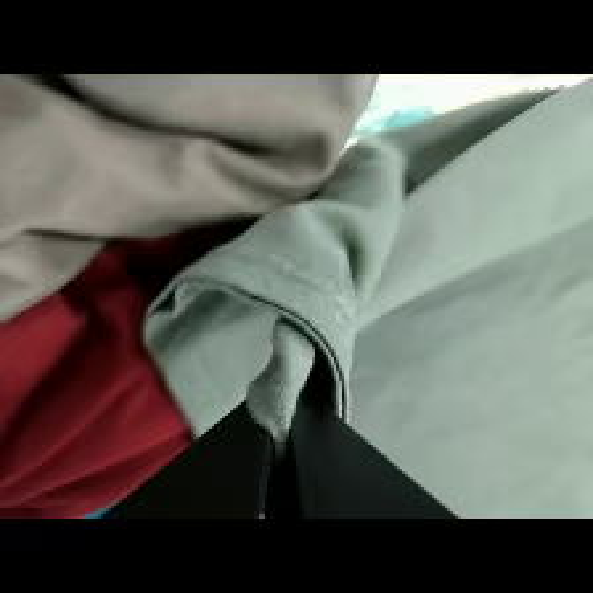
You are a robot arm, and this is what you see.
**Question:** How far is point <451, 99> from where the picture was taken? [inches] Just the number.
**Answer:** 12.0

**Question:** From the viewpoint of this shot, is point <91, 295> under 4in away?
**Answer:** no

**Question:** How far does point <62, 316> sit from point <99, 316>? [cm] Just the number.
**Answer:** 1.3

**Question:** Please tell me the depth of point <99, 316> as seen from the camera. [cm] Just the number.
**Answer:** 22.9

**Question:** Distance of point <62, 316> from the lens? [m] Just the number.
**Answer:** 0.224

